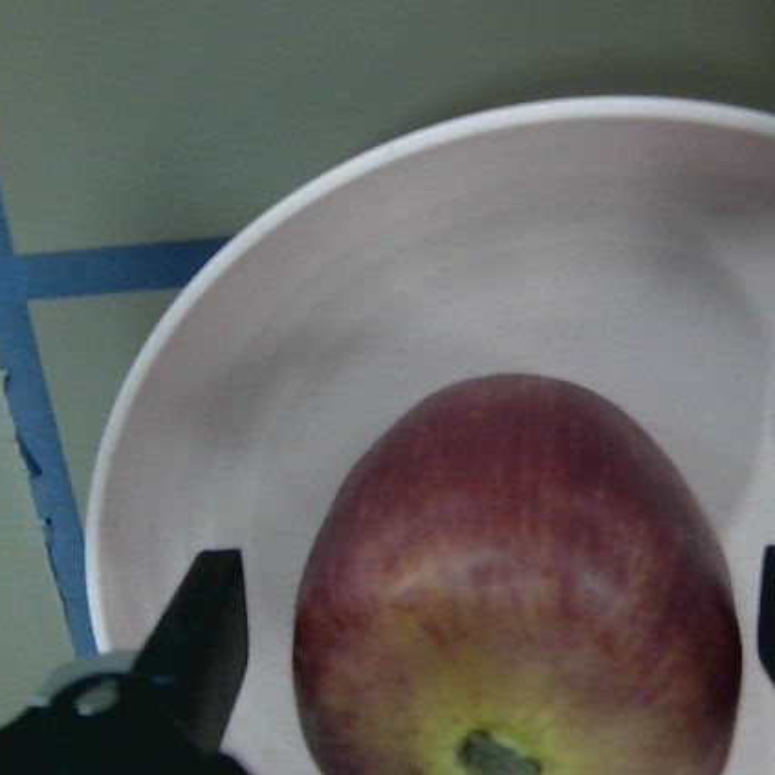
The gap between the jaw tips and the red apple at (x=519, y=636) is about 0.039 m.
